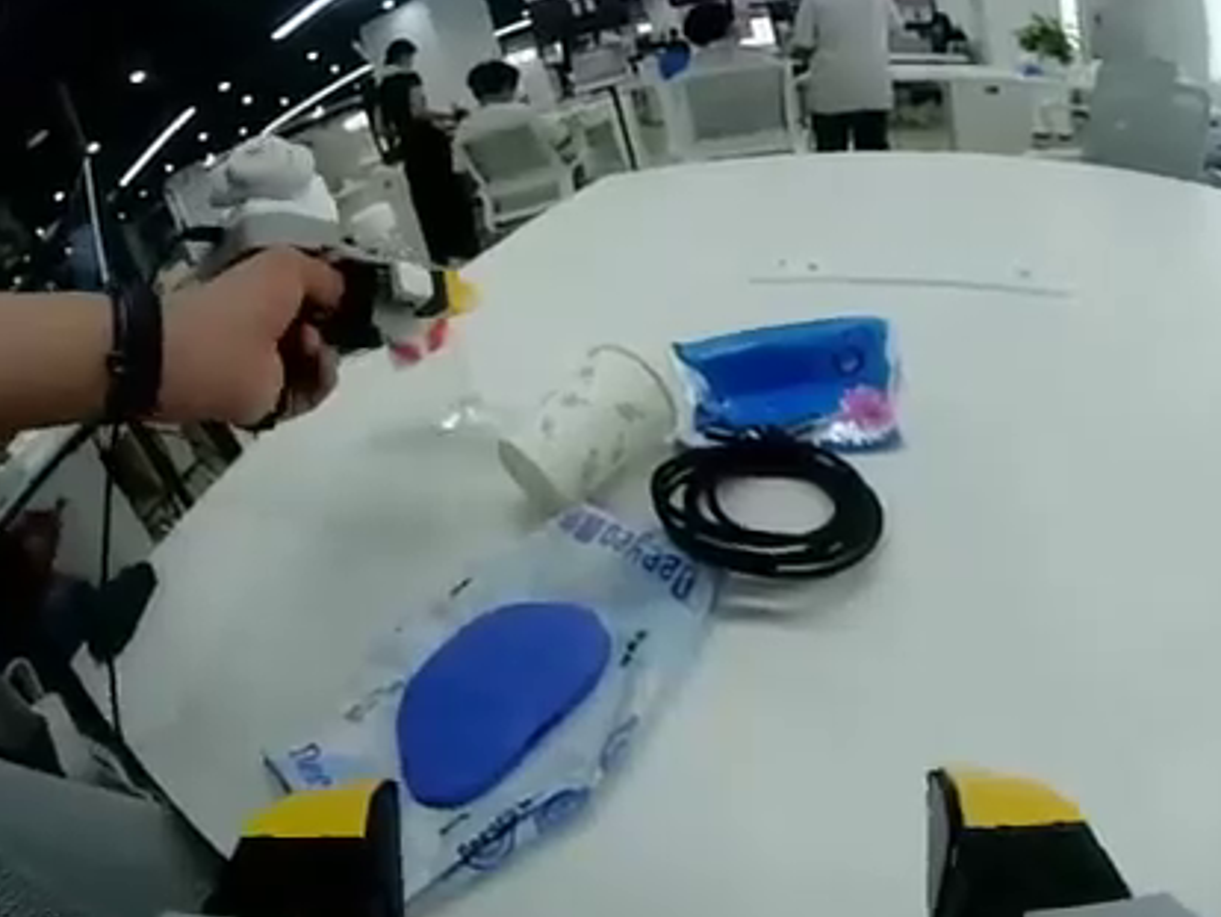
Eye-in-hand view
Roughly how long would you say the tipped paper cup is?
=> 9.8 centimeters
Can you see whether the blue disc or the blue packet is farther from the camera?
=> the blue packet
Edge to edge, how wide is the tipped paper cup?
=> 6.2 centimeters
